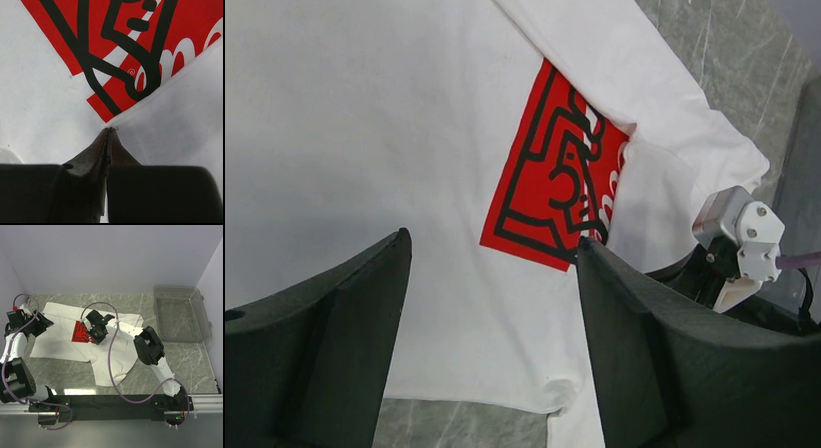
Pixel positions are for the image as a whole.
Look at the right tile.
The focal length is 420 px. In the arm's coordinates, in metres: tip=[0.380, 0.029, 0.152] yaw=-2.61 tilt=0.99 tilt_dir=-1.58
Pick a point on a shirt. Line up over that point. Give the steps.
Shirt: at (329, 95)
Going straight down, the gripper lands at: (363, 205)
Gap right in the picture ≈ -0.019 m
Gap up in the picture ≈ 0.066 m
Picture right, in the arm's axes = (cos(yaw), sin(yaw)) = (cos(-2.61), sin(-2.61)) = (-0.862, -0.507)
Picture up, in the arm's axes = (-sin(yaw), cos(yaw)) = (0.507, -0.862)
Move = gap right * picture right + gap up * picture up = -0.019 * (-0.862, -0.507) + 0.066 * (0.507, -0.862) = (0.050, -0.047) m
Target = tip + move = (0.380, 0.029) + (0.050, -0.047) = (0.430, -0.018) m
Length of the move = sqrt(0.050^2 + (-0.047)^2) = 0.069 m
Lined up before moving (within 0.02 m)? 0.069 >= 0.02, so no
